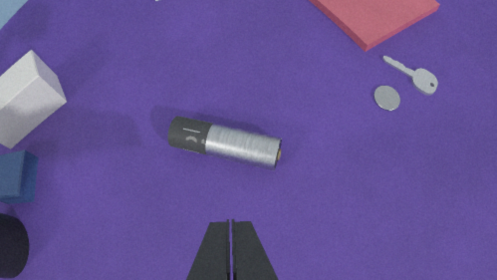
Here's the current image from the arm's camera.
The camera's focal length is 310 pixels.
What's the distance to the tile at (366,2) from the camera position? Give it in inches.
Somewhere near 9.5 inches.
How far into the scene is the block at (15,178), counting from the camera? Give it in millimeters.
The camera is 188 millimeters from the block at (15,178).
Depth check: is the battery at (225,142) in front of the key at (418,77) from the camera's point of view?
yes
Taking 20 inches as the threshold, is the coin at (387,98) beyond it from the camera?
no
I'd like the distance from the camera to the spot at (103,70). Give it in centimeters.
The spot at (103,70) sits about 24.4 centimeters away.
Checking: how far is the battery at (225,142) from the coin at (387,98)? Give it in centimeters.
Roughly 12.1 centimeters.
